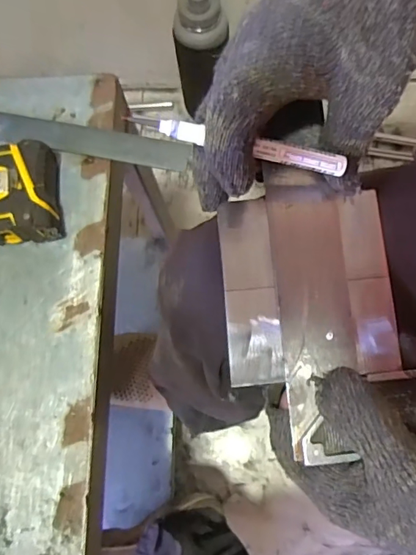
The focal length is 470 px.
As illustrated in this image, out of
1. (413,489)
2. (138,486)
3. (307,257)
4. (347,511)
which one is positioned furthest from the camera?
(138,486)

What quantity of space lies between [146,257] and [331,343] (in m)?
0.560

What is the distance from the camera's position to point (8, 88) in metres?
0.415

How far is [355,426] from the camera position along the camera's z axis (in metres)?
0.240

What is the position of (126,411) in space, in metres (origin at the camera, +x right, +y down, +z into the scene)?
(-0.121, 0.201, 0.711)

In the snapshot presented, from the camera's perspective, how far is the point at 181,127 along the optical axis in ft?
0.808

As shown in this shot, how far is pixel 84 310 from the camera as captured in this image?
14.14 inches

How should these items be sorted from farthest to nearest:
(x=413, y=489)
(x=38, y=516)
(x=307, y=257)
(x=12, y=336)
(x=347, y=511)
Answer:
(x=12, y=336) → (x=38, y=516) → (x=307, y=257) → (x=347, y=511) → (x=413, y=489)

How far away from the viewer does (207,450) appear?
0.842m

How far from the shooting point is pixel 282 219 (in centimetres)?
28.7

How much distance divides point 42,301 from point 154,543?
376mm

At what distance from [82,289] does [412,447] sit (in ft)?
0.824

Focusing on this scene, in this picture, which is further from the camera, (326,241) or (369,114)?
(326,241)

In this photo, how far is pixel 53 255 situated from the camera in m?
0.372

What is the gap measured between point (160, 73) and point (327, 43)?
2.755 ft

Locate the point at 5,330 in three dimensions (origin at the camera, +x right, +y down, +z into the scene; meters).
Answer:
(-0.151, 0.040, 0.361)

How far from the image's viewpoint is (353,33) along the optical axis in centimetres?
22.8

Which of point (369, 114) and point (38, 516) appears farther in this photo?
point (38, 516)

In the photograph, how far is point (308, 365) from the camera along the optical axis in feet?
0.883

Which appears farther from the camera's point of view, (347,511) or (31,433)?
(31,433)

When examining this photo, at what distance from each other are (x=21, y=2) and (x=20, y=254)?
2.115ft

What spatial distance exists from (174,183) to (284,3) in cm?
75.6

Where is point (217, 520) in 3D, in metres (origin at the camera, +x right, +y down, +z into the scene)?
(0.014, 0.333, 0.642)
